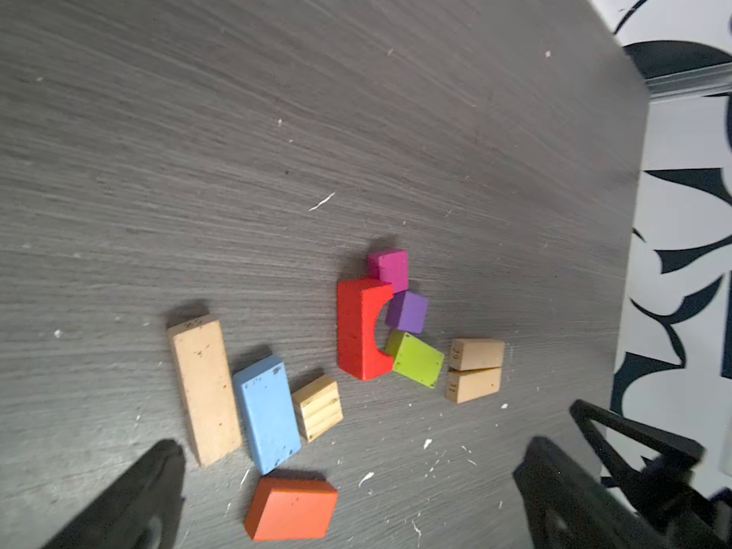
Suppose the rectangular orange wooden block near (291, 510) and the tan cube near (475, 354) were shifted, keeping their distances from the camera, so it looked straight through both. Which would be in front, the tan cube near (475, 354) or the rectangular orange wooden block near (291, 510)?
The rectangular orange wooden block
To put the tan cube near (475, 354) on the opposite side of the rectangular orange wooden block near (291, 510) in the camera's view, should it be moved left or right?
Left
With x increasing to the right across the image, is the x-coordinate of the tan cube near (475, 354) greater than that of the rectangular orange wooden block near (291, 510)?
Yes
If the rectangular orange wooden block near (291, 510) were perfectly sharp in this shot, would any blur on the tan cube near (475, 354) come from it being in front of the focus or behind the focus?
Behind the focus
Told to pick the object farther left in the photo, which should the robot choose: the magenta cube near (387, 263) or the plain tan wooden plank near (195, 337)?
The plain tan wooden plank
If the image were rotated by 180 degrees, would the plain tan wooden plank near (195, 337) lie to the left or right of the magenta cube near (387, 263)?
Right
